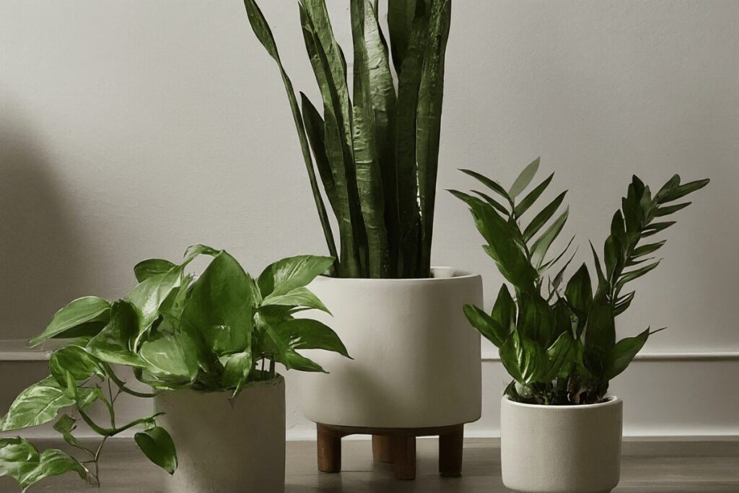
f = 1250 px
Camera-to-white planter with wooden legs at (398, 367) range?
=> Roughly 167cm
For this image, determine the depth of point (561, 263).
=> Roughly 206cm
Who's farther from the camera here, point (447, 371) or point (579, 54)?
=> Point (579, 54)
